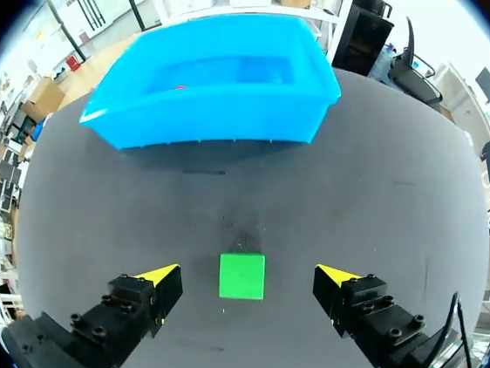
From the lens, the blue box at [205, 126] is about 0.141 m away.
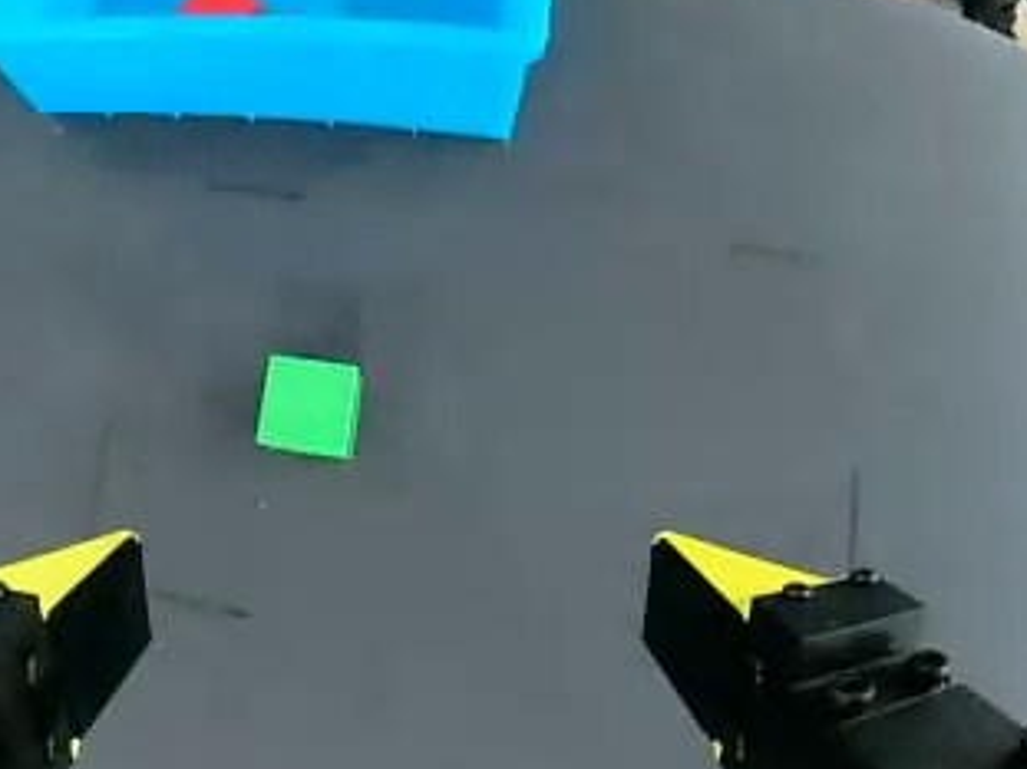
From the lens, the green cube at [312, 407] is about 0.217 m away.
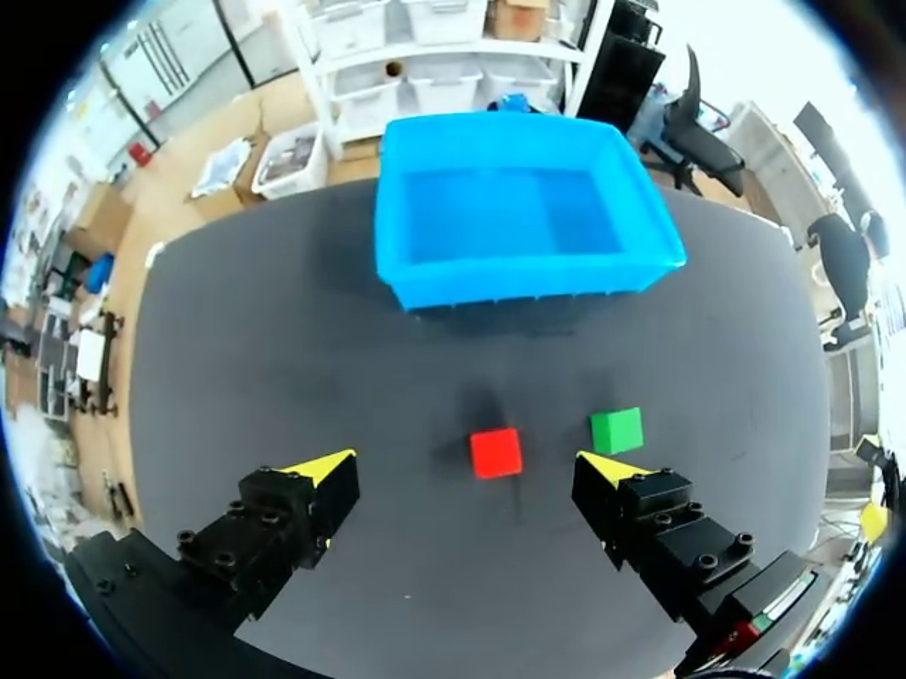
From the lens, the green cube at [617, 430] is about 0.191 m away.
